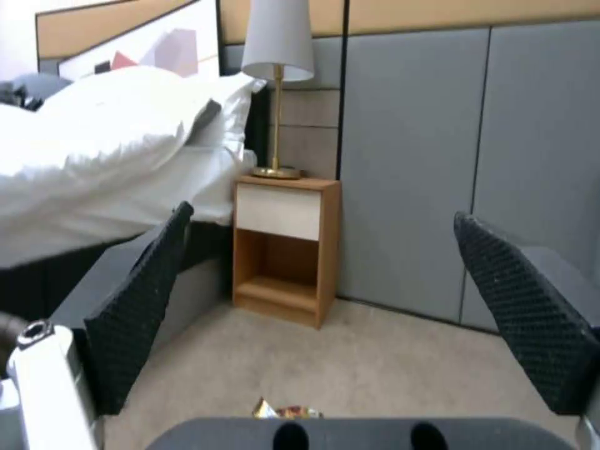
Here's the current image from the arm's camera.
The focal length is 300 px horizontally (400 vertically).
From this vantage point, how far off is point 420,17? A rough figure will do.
It's about 121 cm away.
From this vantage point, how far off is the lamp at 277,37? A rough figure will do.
It's about 117 cm away.
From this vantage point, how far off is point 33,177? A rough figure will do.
It's about 58 cm away.
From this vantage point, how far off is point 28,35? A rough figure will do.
It's about 214 cm away.
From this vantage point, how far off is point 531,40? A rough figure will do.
It's about 109 cm away.
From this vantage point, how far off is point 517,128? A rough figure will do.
It's about 113 cm away.
